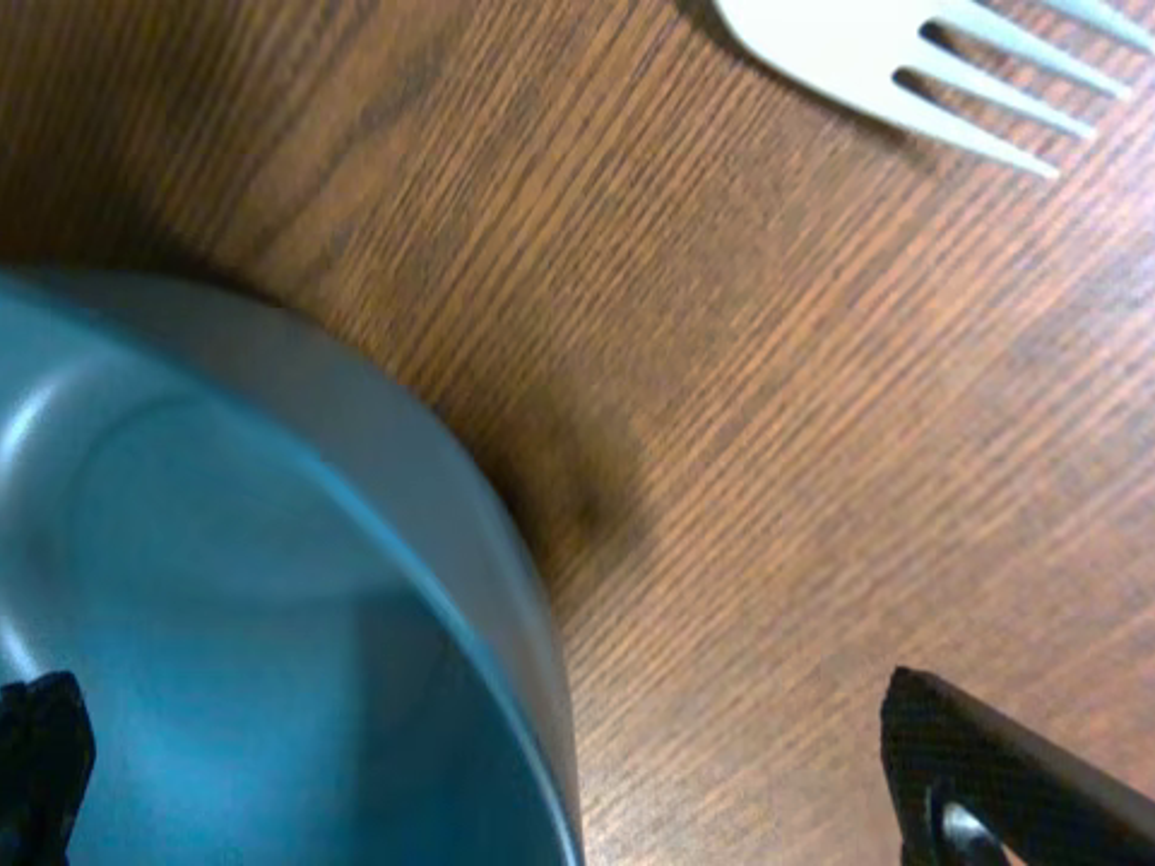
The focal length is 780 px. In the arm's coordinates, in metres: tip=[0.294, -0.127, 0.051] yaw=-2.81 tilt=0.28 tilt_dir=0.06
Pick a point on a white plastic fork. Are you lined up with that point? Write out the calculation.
White plastic fork: pixel (932, 58)
Spot straight below the gripper: (553, 504)
Gap right in the image ≈ 0.051 m
Gap up in the image ≈ 0.077 m
Image right, in the arm's axes = (cos(yaw), sin(yaw)) = (cos(-2.81), sin(-2.81)) = (-0.946, -0.326)
Image up, in the arm's axes = (-sin(yaw), cos(yaw)) = (0.326, -0.946)
Move = gap right × image right + gap up × image up = 0.051 × (-0.946, -0.326) + 0.077 × (0.326, -0.946) = (-0.023, -0.089) m
Goal = tip + move = (0.294, -0.127) + (-0.023, -0.089) = (0.271, -0.216) m
Length of the move = √((-0.023)² + (-0.089)²) = 0.092 m
Lined up (within 0.02 m)? 0.092 ≥ 0.02, so no
